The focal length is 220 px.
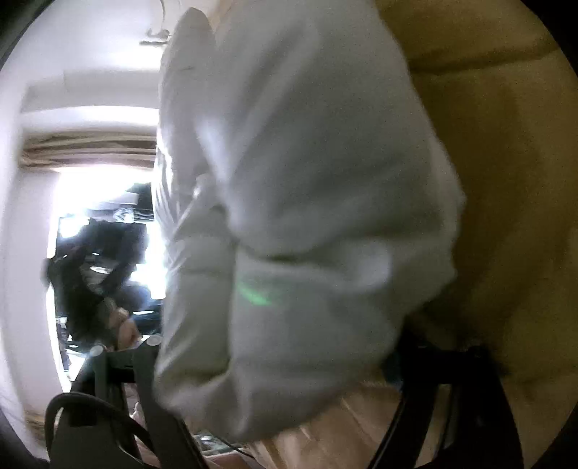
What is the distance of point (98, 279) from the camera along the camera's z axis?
44.2 centimetres
